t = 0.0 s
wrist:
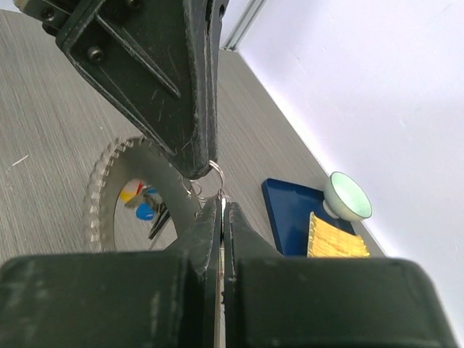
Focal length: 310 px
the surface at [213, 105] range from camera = 14.8 cm
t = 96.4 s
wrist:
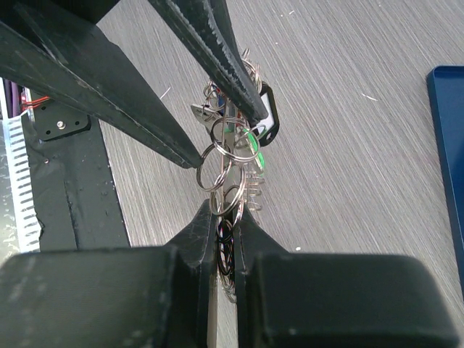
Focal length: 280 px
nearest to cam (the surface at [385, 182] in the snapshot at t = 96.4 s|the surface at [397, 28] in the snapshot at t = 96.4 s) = The surface at [385, 182] in the snapshot at t = 96.4 s
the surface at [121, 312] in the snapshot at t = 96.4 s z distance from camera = 3.0 cm
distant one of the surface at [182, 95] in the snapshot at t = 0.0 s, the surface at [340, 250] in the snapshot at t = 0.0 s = The surface at [340, 250] in the snapshot at t = 0.0 s
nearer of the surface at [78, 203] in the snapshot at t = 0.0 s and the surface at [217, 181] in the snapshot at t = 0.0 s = The surface at [78, 203] in the snapshot at t = 0.0 s
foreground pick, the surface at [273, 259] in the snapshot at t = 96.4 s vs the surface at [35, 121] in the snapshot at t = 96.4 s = The surface at [273, 259] in the snapshot at t = 96.4 s
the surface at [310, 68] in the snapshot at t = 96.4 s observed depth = 41.9 cm
